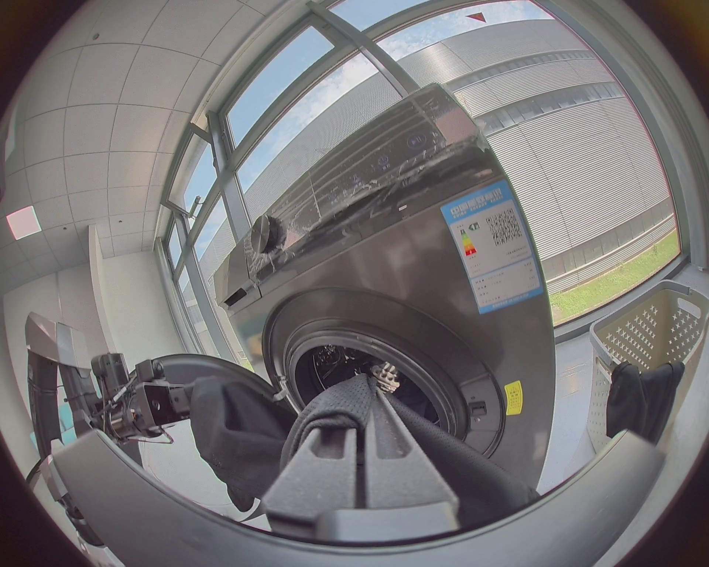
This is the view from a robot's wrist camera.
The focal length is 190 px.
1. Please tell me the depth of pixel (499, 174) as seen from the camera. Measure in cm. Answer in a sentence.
The distance from the camera to pixel (499, 174) comes out to 12.9 cm.
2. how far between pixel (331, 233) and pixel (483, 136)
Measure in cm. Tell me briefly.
The estimated distance from pixel (483, 136) to pixel (331, 233) is 18.1 cm.
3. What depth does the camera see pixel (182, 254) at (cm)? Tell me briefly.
The scene depth at pixel (182, 254) is 217.0 cm.
